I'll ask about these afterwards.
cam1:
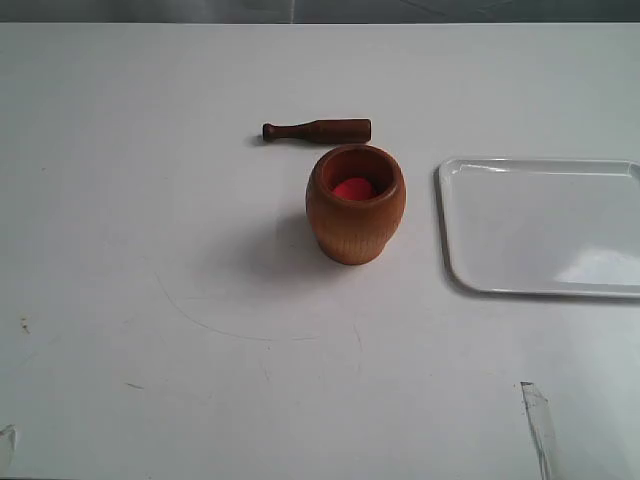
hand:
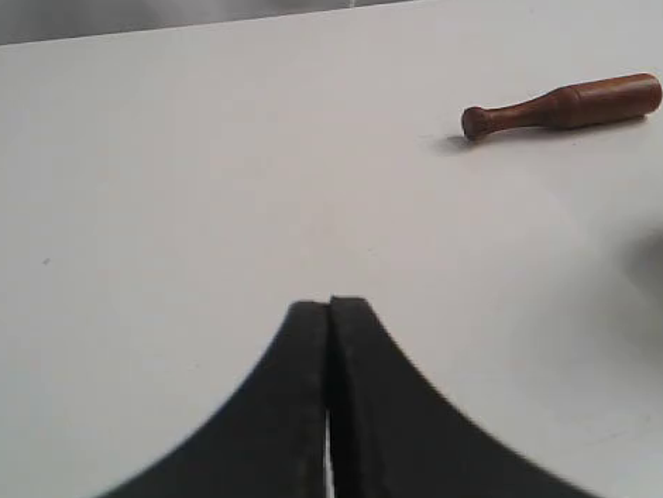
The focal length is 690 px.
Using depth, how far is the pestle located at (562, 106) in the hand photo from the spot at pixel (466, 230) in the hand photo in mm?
114 millimeters.

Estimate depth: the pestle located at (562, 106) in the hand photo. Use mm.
440 millimeters.

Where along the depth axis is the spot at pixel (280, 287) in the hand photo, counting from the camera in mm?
388 millimeters.

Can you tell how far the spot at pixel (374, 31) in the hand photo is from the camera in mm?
573 millimeters.

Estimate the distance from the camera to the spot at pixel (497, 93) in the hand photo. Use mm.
487 millimeters.

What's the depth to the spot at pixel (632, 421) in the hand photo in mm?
320 millimeters.

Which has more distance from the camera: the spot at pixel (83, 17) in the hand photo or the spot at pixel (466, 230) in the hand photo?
The spot at pixel (83, 17) in the hand photo.

